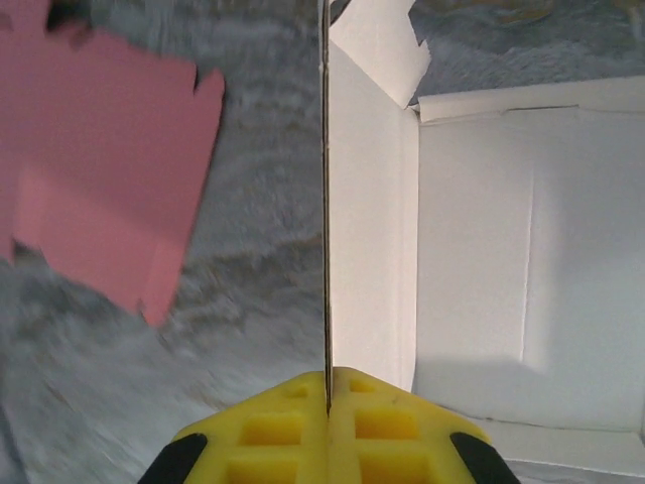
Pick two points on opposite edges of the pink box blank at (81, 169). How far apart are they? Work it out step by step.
Real size: about 22.9 cm
Edge pixels: (55, 269), (116, 38)
Size in the image = sqrt((116 - 55)^2 + (269 - 38)^2) = 239 px
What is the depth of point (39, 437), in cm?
46.7
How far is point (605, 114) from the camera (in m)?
0.216
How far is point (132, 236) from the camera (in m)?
0.357
